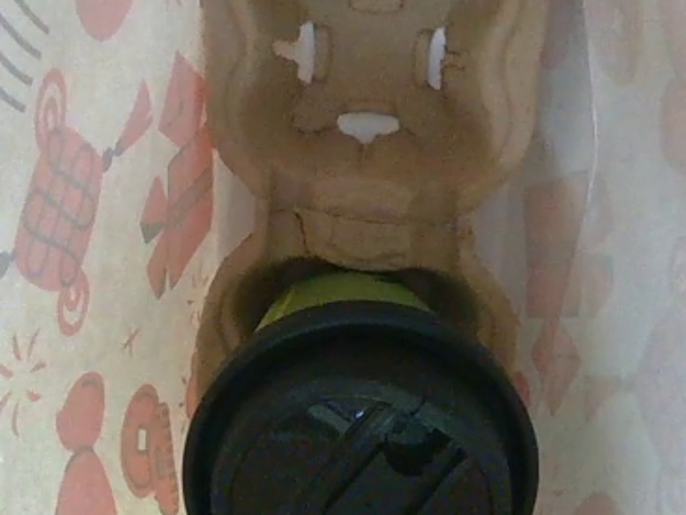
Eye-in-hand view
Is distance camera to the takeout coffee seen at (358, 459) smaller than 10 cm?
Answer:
No
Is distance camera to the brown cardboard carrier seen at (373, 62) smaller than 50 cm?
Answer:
Yes
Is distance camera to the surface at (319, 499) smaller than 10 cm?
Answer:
No
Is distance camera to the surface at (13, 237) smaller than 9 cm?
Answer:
No
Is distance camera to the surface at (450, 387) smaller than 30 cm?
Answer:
Yes
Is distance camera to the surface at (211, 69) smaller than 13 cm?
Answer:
No
